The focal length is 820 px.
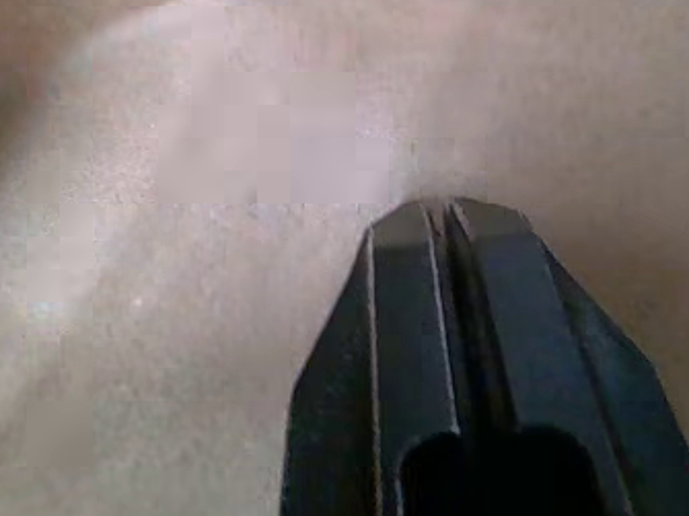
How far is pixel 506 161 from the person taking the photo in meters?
0.109

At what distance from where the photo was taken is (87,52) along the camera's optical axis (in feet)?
0.387

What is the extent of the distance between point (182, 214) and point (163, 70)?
0.078ft

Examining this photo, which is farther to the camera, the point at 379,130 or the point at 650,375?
the point at 379,130

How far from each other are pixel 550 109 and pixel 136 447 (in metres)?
0.070

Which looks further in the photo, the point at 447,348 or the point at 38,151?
the point at 38,151

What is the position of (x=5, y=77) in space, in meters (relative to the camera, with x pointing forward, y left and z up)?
(0.116, 0.050, 0.027)

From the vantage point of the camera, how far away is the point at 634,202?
10.6 centimetres

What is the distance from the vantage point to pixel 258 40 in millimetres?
118

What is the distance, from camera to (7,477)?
95 mm

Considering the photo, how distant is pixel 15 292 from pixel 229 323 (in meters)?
0.028

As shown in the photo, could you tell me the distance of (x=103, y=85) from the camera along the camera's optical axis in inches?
4.59

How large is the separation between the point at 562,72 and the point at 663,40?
0.016 meters

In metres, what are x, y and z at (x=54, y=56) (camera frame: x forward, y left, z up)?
(0.117, 0.043, 0.030)

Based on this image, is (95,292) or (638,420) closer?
(638,420)

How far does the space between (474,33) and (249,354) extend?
5.7 cm

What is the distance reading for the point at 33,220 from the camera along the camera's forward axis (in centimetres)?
10.9

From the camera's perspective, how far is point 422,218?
0.089 meters

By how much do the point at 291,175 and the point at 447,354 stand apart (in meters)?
0.046

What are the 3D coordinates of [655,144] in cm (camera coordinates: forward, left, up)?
(10.9, -4.2, 1.5)

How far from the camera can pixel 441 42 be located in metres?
0.117
